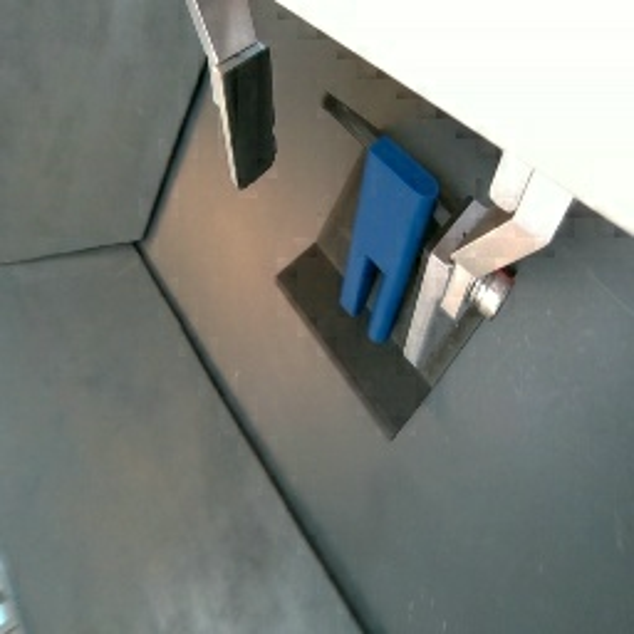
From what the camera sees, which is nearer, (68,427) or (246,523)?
(246,523)

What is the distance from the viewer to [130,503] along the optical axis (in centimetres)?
33.3

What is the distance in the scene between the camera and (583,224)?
215 mm

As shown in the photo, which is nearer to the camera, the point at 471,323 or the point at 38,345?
the point at 471,323

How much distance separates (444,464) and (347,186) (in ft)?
0.534

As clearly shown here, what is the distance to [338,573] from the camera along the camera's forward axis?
1.054 ft

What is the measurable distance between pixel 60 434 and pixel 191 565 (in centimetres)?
15.6

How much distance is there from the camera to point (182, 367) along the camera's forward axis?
1.237ft

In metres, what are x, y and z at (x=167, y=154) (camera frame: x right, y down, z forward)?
(-0.141, -0.120, 0.379)

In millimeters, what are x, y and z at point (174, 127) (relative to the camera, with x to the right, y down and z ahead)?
(-130, -137, 369)

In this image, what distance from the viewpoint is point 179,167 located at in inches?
15.19

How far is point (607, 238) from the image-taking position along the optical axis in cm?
21.0

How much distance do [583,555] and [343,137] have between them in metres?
0.257

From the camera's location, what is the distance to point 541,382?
0.762 ft

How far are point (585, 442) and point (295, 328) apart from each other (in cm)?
20.6

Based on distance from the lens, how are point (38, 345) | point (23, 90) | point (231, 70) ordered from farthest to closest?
point (38, 345), point (23, 90), point (231, 70)

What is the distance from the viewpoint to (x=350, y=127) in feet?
0.714

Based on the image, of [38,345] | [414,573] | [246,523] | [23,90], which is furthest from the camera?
[38,345]

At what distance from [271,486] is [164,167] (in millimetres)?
255

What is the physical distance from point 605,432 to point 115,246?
1.480 ft

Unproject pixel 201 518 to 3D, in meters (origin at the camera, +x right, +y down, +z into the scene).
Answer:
(-0.092, 0.130, 0.329)

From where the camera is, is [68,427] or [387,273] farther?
[68,427]

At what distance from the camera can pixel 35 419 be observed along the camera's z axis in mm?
357
